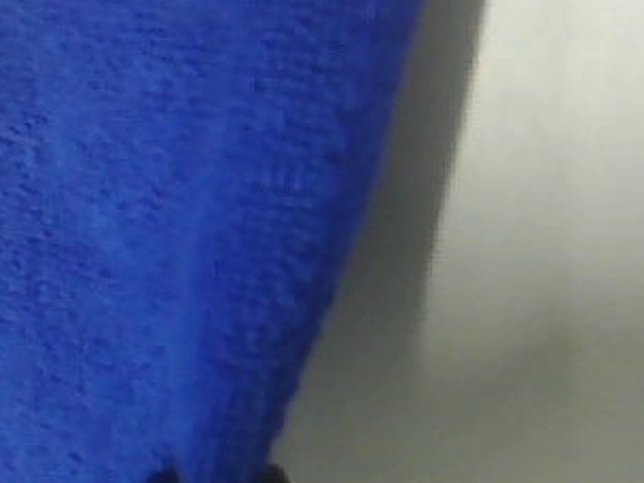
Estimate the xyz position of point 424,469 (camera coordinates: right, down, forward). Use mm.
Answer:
(12, 27, 128)

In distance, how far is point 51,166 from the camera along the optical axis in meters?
0.13

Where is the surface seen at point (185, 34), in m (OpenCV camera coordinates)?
(-0.016, -0.024, 0.122)

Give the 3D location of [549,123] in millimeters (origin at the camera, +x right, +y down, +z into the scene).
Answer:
(22, -12, 109)

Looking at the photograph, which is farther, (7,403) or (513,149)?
(7,403)

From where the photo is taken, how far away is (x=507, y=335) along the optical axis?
0.12m

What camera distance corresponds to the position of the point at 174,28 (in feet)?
0.40

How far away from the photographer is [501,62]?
0.11m

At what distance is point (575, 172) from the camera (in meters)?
0.11

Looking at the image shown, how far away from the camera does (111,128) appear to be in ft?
0.42

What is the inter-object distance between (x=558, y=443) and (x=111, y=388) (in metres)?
0.06

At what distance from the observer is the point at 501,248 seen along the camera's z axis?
0.378 ft

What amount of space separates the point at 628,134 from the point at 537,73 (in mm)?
10

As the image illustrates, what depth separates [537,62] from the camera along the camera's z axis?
0.11 m

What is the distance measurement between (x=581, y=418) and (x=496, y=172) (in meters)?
0.03

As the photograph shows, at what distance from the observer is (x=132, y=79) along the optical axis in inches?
4.94

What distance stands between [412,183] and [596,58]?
0.075 ft
